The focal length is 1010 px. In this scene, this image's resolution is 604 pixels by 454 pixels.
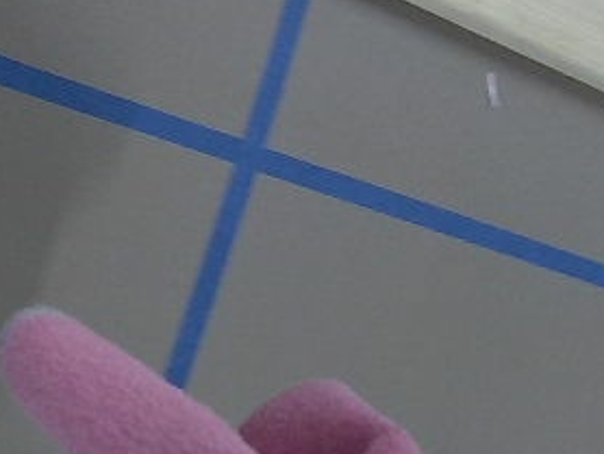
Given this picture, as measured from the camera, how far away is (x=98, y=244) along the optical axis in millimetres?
377

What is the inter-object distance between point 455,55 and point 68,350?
0.28m

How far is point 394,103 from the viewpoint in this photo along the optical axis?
417 mm

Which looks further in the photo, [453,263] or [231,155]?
[453,263]

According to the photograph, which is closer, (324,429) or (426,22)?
(324,429)

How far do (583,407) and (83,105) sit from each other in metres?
0.26

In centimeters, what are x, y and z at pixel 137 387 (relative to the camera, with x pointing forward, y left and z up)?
(17.7, 2.9, -2.8)

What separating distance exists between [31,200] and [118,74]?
57 millimetres

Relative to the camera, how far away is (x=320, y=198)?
1.337 feet

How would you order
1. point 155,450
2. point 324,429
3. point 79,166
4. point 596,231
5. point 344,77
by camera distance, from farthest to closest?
point 596,231 > point 344,77 > point 79,166 > point 324,429 > point 155,450

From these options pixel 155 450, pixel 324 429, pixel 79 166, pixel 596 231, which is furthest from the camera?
pixel 596 231

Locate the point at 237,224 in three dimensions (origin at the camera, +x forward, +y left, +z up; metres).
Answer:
(0.396, 0.025, 0.001)

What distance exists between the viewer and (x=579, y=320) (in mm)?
457

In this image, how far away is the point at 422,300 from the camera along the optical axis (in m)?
0.43

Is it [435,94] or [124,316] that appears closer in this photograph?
[124,316]

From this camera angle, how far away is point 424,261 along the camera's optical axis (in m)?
0.43

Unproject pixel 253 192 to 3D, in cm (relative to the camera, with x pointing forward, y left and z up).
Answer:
(39.7, 1.9, 1.4)

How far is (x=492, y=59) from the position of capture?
17.06 inches

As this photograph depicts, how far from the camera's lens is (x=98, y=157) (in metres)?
0.37

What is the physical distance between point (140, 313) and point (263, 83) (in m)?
0.10

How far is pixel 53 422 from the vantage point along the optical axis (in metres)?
0.18

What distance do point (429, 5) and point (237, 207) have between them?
114mm

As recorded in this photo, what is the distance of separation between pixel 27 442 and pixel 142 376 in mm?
211
